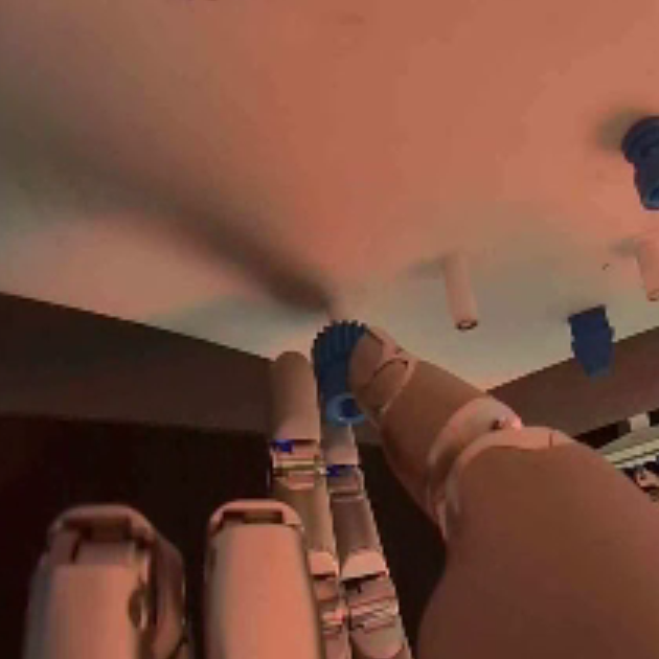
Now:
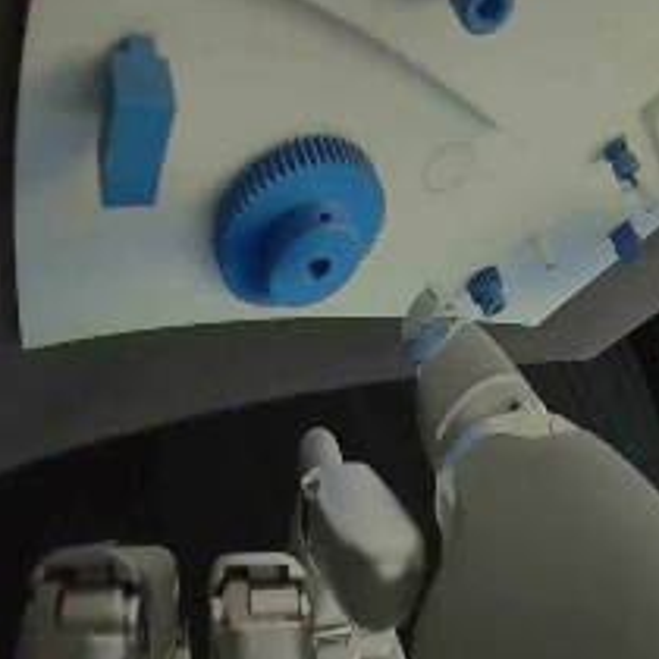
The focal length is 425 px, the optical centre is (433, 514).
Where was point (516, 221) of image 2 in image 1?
[421, 205]
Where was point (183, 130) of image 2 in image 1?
out of view
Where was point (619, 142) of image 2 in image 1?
out of view
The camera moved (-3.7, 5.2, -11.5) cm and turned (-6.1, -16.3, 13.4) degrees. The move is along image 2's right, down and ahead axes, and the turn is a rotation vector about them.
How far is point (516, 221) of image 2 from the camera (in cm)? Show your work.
Match in image 1: (421, 205)
Lens distortion: too large to triangulate
Depth by eye ≈ 20.8 cm
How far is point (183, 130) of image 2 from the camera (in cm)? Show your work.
Match in image 1: out of view, so can't triangulate
Depth by eye ≈ 8.2 cm
